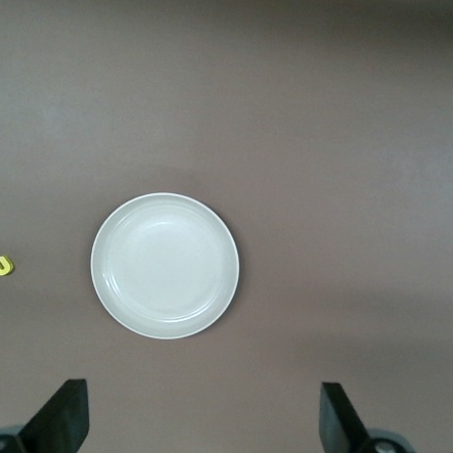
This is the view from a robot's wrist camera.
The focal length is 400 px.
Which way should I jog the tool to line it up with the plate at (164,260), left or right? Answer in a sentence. For alignment with the plate at (164,260), the direction of travel is left.
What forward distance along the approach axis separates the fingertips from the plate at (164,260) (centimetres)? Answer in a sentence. Along where the gripper points, the separation between its tips and the plate at (164,260) is 38.7 cm.
